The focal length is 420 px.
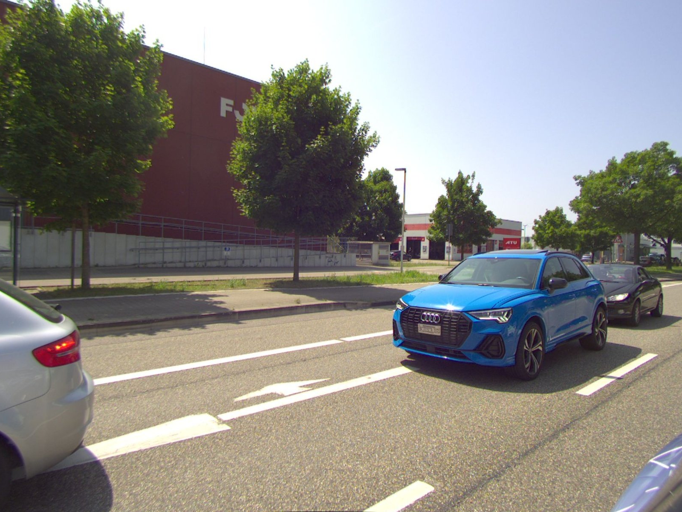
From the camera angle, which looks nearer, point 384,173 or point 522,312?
point 522,312

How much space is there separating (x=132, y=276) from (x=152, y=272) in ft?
5.87

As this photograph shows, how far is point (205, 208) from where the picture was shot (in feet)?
86.0

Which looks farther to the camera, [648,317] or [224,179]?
[224,179]

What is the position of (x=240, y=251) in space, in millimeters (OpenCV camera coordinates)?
(-6266, -232, 26122)

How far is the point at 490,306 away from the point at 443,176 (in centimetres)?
3591

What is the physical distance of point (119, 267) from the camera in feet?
65.5

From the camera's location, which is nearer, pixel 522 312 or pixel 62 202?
pixel 522 312

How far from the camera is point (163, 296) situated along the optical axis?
439 inches

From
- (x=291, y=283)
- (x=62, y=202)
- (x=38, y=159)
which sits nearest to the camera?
(x=38, y=159)

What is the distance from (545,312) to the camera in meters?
5.57

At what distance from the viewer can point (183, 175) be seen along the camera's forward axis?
2519 centimetres

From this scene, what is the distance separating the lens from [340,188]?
1587 cm

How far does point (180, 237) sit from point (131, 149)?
14935 millimetres

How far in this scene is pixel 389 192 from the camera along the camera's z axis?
40.8 meters

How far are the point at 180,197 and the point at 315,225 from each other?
13.1 meters

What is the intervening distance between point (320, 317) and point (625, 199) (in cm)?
3386

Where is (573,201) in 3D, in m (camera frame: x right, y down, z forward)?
(19.91, -4.54, 37.18)

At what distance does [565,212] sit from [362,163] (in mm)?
48175

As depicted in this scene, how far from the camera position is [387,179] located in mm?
42798

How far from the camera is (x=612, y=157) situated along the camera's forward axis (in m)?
36.9

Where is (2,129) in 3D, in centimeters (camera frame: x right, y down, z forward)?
(-782, -280, 943)

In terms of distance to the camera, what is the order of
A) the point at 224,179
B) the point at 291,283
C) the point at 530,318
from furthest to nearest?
the point at 224,179 → the point at 291,283 → the point at 530,318
